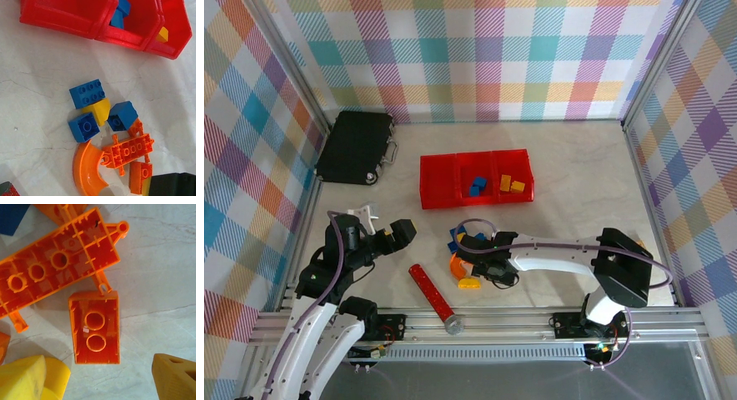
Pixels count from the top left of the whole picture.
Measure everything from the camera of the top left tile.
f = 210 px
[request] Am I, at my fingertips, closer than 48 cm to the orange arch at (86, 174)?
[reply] Yep.
